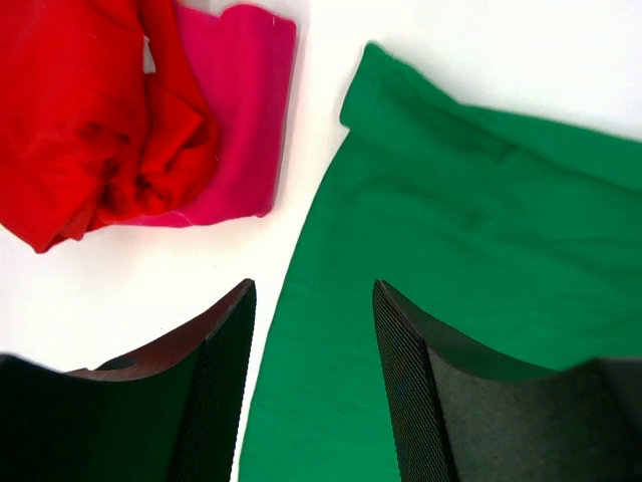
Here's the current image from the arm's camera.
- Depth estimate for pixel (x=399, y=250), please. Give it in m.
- Looks like 0.299 meters.
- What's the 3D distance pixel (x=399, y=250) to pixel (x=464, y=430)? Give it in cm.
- My estimate is 24.2 centimeters.
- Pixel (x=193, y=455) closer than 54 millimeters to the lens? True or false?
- false
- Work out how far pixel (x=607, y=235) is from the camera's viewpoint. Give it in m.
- 0.258 meters or so.
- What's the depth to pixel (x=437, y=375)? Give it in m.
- That's 0.074 meters.
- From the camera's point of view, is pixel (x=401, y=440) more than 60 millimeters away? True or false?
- true
